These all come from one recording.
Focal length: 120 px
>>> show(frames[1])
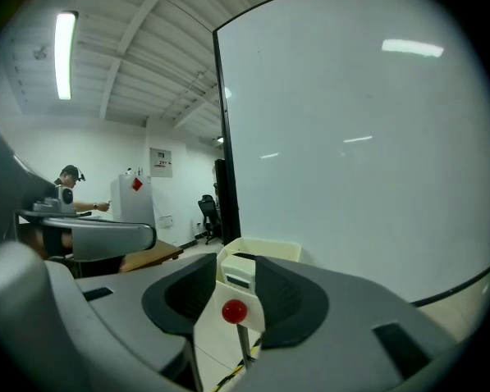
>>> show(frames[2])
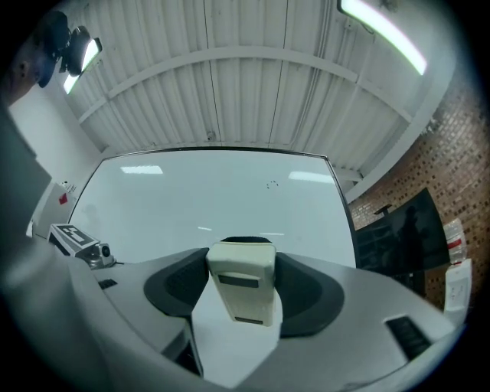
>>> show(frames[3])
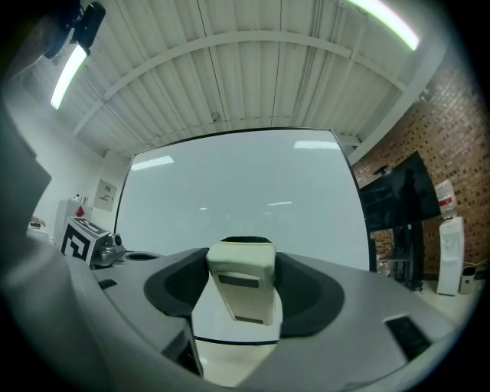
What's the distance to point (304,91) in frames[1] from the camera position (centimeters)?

17 centimetres.

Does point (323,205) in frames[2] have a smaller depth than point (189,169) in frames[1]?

Yes.

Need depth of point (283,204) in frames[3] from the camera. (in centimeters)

39 centimetres.

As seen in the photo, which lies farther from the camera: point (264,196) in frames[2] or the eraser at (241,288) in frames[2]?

Point (264,196) in frames[2].

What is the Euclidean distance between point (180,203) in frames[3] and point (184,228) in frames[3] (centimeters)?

10 centimetres.

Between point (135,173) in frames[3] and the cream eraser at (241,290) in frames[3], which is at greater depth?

Point (135,173) in frames[3].

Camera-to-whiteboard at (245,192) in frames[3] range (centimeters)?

42 centimetres.

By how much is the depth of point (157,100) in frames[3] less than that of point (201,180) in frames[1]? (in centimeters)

178 centimetres.

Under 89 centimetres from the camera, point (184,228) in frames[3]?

Yes.

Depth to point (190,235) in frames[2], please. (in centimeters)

25 centimetres.

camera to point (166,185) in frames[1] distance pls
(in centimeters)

214 centimetres.

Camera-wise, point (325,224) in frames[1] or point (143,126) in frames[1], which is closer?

Point (325,224) in frames[1].

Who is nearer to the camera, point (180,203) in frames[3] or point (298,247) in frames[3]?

Point (298,247) in frames[3].

